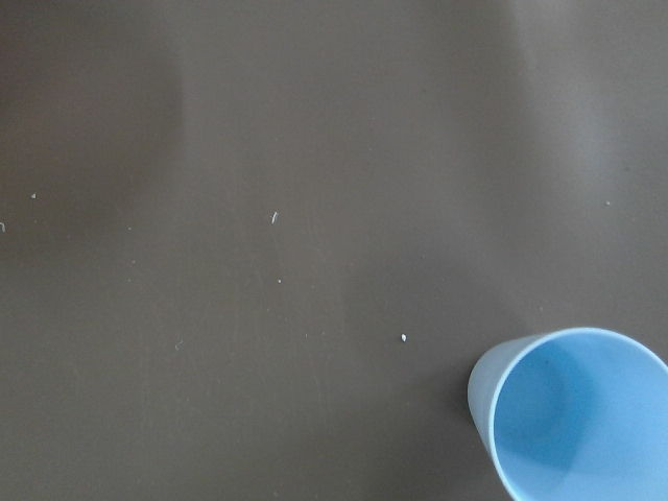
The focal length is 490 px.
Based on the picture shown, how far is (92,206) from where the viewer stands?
30.2 cm

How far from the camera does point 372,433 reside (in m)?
0.276

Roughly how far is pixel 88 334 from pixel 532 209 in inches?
10.86

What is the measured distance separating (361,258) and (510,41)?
165 mm

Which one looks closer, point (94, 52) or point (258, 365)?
point (258, 365)

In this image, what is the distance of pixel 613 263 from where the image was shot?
28.2 centimetres

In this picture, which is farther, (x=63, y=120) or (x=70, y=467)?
(x=63, y=120)

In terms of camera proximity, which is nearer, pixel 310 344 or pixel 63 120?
pixel 310 344

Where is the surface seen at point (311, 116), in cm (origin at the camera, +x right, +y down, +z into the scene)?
(-1.4, -8.5, 30.2)

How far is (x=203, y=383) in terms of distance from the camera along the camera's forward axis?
0.284 meters

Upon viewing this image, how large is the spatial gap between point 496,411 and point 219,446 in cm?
15.8

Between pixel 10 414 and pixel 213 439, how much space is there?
0.406ft

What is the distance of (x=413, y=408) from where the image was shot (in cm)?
27.7

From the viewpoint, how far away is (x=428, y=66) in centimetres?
30.2

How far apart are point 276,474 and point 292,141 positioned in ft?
0.644

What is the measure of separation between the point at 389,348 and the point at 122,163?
0.200m

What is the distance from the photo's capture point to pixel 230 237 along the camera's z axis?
29.5 centimetres

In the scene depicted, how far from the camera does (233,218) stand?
29.6 cm

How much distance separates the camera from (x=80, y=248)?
299 millimetres

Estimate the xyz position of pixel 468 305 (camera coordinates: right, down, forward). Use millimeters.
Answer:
(78, 30, 282)

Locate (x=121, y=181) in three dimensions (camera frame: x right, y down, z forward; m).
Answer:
(-0.133, -0.045, 0.303)
